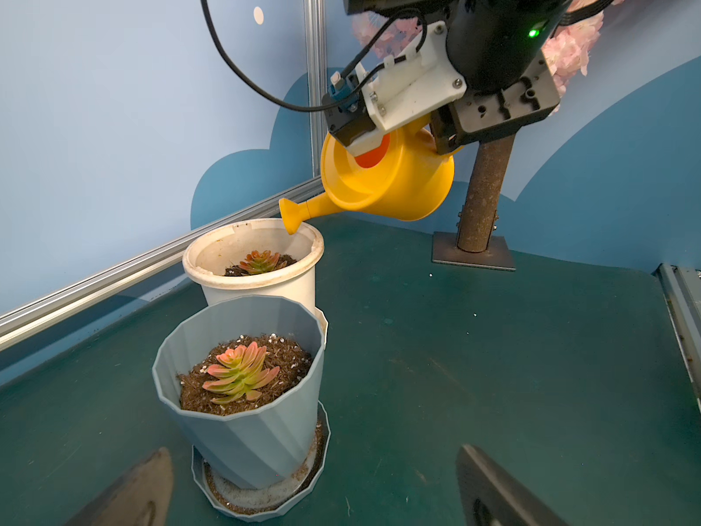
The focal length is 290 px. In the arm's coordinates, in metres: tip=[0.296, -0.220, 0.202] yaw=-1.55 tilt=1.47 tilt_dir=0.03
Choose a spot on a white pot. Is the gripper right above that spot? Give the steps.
White pot: pixel (265, 288)
Going straight down, the gripper lands: below the picture
Gap right in the picture ~ -0.055 m
Gap up in the picture ~ 0.196 m
Picture right, in the arm's axes = (cos(yaw), sin(yaw)) = (cos(-1.55), sin(-1.55)) = (0.021, -1.000)
Picture up, in the arm's axes = (-sin(yaw), cos(yaw)) = (1.000, 0.021)
Move = gap right * picture right + gap up * picture up = -0.055 * (0.021, -1.000) + 0.196 * (1.000, 0.021) = (0.195, 0.059) m
Target = tip + move = (0.296, -0.220) + (0.195, 0.059) = (0.491, -0.161) m
Length of the move = sqrt(0.195**2 + 0.059**2) = 0.204 m
Lined up (within 0.02 m)? 0.204 >= 0.02, so no
